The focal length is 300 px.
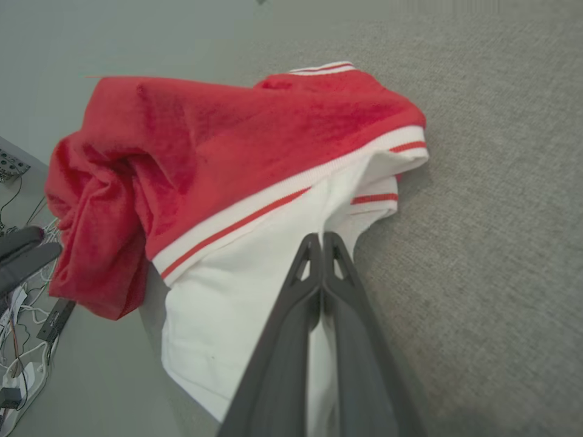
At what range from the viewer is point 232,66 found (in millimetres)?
301

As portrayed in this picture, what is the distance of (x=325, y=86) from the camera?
0.482 ft

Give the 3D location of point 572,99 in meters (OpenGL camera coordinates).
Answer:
(0.113, 0.048, -0.110)

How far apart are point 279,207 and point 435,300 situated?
7.4 centimetres

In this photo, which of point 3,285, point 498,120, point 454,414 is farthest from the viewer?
point 3,285

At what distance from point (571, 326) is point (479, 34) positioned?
151 millimetres

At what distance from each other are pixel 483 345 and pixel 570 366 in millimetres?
22

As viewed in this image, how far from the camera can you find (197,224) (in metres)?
0.16

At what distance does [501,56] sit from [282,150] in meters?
0.12

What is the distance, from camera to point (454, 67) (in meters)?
0.15

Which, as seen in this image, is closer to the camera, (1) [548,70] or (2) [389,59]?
(1) [548,70]

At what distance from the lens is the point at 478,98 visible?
5.17 inches

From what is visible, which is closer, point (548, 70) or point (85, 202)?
point (548, 70)

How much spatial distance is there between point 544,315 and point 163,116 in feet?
0.57

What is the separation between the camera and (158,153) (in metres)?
0.16

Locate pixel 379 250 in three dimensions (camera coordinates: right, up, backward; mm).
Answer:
(37, -13, -123)

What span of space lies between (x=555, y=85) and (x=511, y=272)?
87mm

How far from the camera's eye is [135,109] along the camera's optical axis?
0.15 m

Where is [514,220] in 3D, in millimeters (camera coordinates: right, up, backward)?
(78, -1, -100)

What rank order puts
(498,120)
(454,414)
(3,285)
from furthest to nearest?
(3,285) > (498,120) > (454,414)

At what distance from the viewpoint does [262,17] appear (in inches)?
13.08

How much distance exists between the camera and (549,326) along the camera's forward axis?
8.3 cm

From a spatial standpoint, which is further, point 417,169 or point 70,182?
point 70,182
